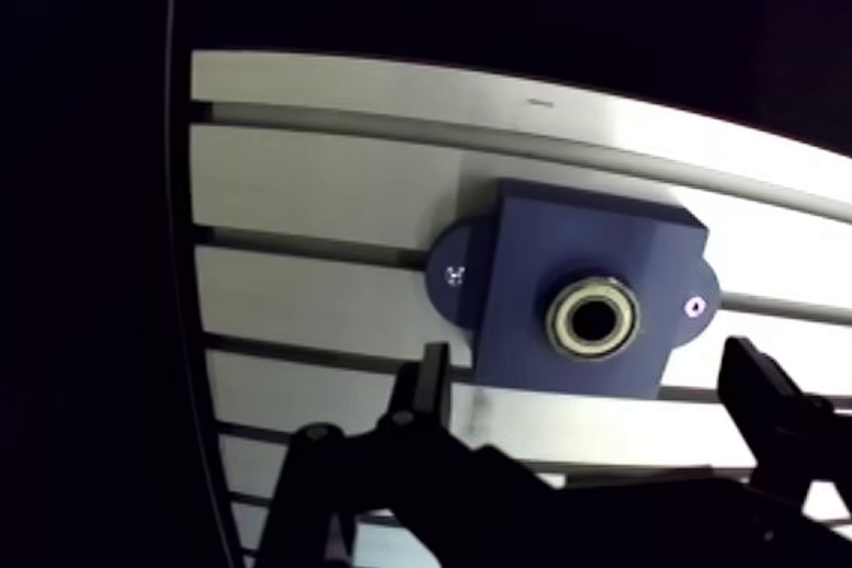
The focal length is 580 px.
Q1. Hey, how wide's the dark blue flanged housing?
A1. 7.7 centimeters

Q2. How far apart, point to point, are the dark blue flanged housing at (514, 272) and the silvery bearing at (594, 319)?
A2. 3.4 centimeters

